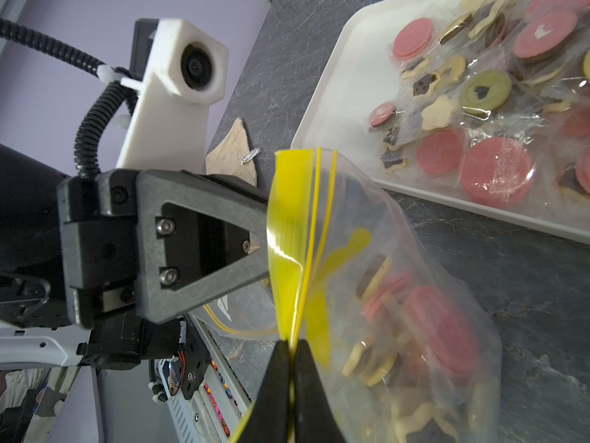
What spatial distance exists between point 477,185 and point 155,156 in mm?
223

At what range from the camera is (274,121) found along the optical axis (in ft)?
1.503

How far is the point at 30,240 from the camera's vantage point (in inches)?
4.81

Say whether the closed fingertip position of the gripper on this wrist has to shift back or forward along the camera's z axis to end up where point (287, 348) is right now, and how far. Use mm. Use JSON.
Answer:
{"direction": "back", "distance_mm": 17}

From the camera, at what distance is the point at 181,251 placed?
0.353ft

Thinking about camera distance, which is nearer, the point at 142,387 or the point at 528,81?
the point at 528,81

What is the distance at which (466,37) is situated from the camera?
9.24 inches

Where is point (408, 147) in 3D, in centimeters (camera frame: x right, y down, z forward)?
(11.4, -7.0, 25.3)

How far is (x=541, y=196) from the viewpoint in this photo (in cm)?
17.8

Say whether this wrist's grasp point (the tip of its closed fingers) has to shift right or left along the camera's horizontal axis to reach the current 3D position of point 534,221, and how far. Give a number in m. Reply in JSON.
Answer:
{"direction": "right", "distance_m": 0.167}

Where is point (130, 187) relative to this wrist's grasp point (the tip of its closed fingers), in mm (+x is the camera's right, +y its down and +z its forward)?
(-69, -62, 8)

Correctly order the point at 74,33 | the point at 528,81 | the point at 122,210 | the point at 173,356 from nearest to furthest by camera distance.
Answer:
the point at 122,210
the point at 528,81
the point at 173,356
the point at 74,33

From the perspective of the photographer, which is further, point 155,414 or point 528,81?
point 155,414

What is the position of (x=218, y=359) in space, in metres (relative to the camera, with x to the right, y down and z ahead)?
(-0.114, 0.191, 0.370)

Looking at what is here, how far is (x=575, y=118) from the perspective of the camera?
0.165 metres

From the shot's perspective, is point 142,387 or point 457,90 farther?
point 142,387

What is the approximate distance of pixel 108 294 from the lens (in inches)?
4.07

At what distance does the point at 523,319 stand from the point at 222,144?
21.68 inches

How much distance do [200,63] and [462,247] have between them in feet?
0.747

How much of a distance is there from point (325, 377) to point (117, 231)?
103mm

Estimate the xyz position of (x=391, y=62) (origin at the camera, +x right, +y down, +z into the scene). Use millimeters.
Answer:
(120, -185, 309)

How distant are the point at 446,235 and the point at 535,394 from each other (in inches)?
4.36

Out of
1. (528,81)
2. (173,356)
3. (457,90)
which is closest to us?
(528,81)

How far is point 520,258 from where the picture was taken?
18.8 cm

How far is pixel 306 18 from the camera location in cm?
49.2

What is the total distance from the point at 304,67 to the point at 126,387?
2.339 ft

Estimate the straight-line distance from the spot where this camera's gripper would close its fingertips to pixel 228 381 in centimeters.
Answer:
30.8
